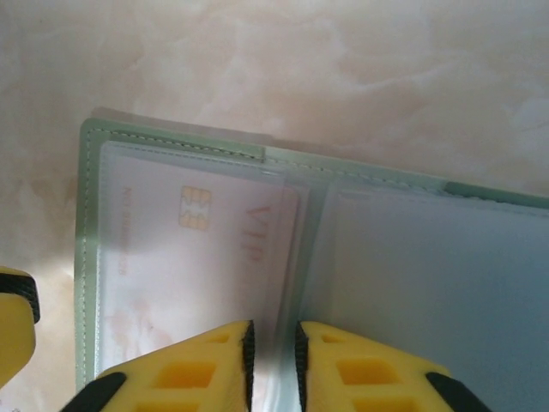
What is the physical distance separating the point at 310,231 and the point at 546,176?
52 mm

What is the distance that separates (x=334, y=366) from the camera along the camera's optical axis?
0.067 metres

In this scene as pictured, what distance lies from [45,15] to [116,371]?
0.108 m

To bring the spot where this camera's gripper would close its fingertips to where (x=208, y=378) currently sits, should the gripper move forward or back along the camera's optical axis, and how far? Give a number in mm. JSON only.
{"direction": "back", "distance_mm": 23}

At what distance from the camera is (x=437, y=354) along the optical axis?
0.257 ft

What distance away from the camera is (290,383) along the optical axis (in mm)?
92

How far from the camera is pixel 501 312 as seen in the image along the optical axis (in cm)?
7.3

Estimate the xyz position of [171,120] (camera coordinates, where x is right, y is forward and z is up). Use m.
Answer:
(-0.029, 0.097, 0.026)

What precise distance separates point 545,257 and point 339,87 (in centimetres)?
5.7

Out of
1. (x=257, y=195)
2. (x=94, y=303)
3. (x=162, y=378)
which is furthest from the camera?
(x=94, y=303)

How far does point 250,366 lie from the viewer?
8.6 cm

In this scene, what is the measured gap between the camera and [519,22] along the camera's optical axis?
0.225 ft

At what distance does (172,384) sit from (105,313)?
51 mm

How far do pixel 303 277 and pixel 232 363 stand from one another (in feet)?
0.091

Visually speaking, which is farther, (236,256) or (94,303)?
(94,303)

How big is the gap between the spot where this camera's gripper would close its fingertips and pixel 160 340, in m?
0.037

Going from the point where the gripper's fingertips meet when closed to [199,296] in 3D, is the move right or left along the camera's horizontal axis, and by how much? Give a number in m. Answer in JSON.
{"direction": "left", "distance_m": 0.022}

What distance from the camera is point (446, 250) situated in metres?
0.074

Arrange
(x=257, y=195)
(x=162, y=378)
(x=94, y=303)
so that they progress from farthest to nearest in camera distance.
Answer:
(x=94, y=303) > (x=257, y=195) > (x=162, y=378)

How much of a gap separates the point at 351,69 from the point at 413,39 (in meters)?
0.015

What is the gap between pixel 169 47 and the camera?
93mm

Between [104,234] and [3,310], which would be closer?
[3,310]

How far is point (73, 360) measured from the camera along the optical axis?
5.02 inches

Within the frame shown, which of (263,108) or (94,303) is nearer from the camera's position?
(263,108)

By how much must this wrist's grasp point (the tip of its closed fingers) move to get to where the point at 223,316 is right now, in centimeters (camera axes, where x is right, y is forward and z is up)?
(-1.5, 0.1, 0.5)

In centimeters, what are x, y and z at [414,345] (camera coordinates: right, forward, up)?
(3.3, 8.0, -3.2)

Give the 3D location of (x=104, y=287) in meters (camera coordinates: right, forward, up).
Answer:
(-0.054, 0.106, -0.025)
